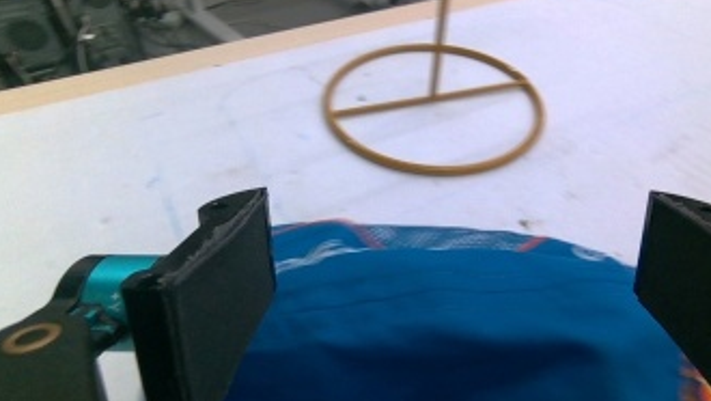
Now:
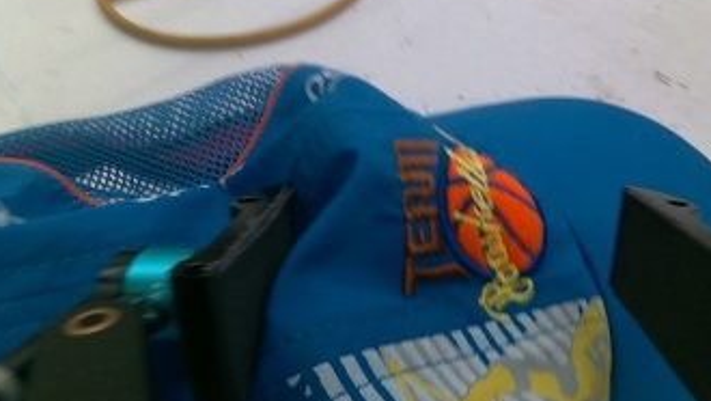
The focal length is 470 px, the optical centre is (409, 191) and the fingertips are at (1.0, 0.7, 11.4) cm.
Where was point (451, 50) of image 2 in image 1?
[608, 210]
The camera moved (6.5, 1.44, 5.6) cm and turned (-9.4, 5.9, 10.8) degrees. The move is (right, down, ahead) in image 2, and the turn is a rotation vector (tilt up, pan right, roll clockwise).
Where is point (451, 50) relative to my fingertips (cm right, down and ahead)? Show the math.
Same point in image 1: (608, 210)
Lens distortion: small
Without the rotation = (608, 210) rotated by (9.4, -5.9, -10.8) degrees = (548, 101)
Shift in x = 548 - 451 = 97 px
Pixels from centre = 548 - 409 = 139 px
Depth = (focal length · move right - pixels from centre · move ahead) / shift = (470 · 6.5 - 139 · 5.6) / 97 = (3055 - 778.4) / 97 = 2276.6 / 97 = 23.5 cm
Right of the camera = (x - centre x) · depth / focal length = (451 - 409) · 23.5 / 470 = 2.1 cm
Down from the camera = (y - centre y) · depth / focal length = (50 - 191) · 23.5 / 470 = -7.0 cm
From the fingertips = (right, down, depth) - fingertips = (2.1, -7.0, 23.5) - (1.0, 0.7, 11.4) = (1.1, -7.7, 12.1) cm
Between the fingers? no
